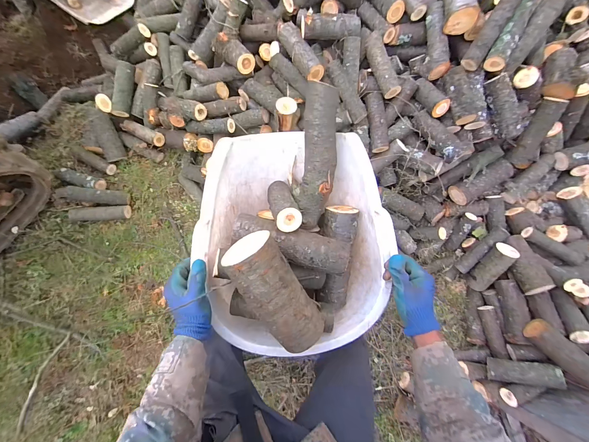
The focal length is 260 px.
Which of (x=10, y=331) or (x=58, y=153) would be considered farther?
(x=58, y=153)

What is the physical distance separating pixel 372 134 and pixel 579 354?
1124 millimetres

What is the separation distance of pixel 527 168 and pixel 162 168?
1721 millimetres

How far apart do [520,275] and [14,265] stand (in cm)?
214.4

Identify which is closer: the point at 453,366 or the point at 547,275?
the point at 453,366

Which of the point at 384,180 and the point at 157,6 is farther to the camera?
the point at 157,6

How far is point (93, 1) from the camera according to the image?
1.426 metres

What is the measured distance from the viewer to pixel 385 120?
102.9 cm

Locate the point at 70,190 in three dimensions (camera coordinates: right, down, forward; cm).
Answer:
(-100.3, -13.5, 118.2)

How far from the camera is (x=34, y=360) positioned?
1.088 m

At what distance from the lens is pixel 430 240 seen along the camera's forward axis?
4.011ft

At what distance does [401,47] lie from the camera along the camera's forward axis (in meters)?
1.099

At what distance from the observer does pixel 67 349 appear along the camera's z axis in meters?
1.081

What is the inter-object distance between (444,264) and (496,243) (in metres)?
0.217

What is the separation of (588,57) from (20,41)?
8.926ft

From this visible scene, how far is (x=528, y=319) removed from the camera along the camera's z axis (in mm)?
1082

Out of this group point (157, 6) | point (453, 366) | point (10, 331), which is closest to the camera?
point (453, 366)

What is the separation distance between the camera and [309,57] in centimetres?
95.8

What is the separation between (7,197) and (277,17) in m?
1.268

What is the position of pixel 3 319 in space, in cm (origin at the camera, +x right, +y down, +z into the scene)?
(-120.8, 40.8, 109.6)

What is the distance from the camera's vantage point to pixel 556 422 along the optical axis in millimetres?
883

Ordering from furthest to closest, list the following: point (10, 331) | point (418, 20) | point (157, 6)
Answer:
point (157, 6), point (10, 331), point (418, 20)

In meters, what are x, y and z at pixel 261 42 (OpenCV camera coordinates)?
(-0.139, -0.762, 1.123)
